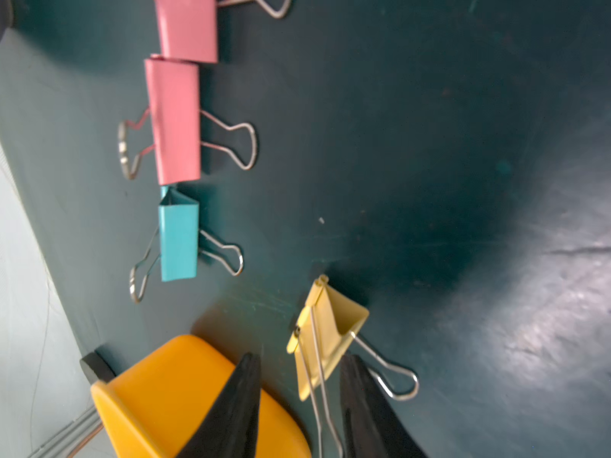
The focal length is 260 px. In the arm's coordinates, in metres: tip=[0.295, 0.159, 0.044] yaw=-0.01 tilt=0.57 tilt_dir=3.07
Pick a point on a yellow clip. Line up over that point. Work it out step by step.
Yellow clip: pixel (341, 315)
Where the gripper would land: (315, 337)
Error right in the picture ≈ 0.008 m
Error up in the picture ≈ 0.011 m
Picture right, in the arm's axes = (cos(yaw), sin(yaw)) = (cos(-0.01), sin(-0.01)) = (1.000, -0.010)
Picture up, in the arm's axes = (-sin(yaw), cos(yaw)) = (0.010, 1.000)
Move = error right × picture right + error up × picture up = 0.008 × (1.000, -0.010) + 0.011 × (0.010, 1.000) = (0.008, 0.011) m
Goal = tip + move = (0.295, 0.159) + (0.008, 0.011) = (0.303, 0.170) m
Length of the move = √(0.008² + 0.011²) = 0.014 m
Already lined up (within 0.02 m)? 0.014 < 0.02, so yes
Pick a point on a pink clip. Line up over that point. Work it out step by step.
Pink clip: pixel (186, 18)
Where the gripper would land: (315, 337)
Error right in the picture ≈ -0.065 m
Error up in the picture ≈ 0.112 m
Picture right, in the arm's axes = (cos(yaw), sin(yaw)) = (cos(-0.01), sin(-0.01)) = (1.000, -0.010)
Picture up, in the arm's axes = (-sin(yaw), cos(yaw)) = (0.010, 1.000)
Move = error right × picture right + error up × picture up = -0.065 × (1.000, -0.010) + 0.112 × (0.010, 1.000) = (-0.064, 0.113) m
Goal = tip + move = (0.295, 0.159) + (-0.064, 0.113) = (0.231, 0.272) m
Length of the move = √((-0.064)² + 0.113²) = 0.130 m
Already lined up (within 0.02 m)? 0.130 ≥ 0.02, so no
